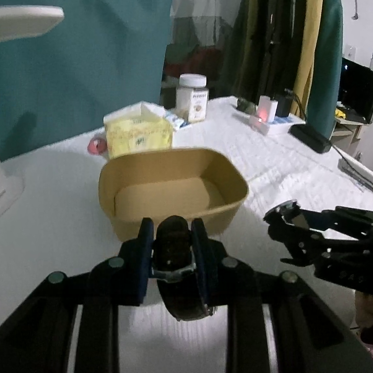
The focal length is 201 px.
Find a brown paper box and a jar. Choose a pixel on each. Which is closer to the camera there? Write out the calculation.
Brown paper box: pixel (173, 178), depth: about 29.9 cm
Jar: pixel (192, 97), depth: about 43.9 cm
Comparison: 29.9 < 43.9
Closer: brown paper box
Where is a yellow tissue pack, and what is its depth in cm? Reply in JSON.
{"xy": [139, 136], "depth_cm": 33.7}
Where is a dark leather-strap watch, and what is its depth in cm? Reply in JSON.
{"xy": [174, 260], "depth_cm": 9.8}
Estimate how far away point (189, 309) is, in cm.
9.2
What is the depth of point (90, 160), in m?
0.348
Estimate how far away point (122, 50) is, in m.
0.338
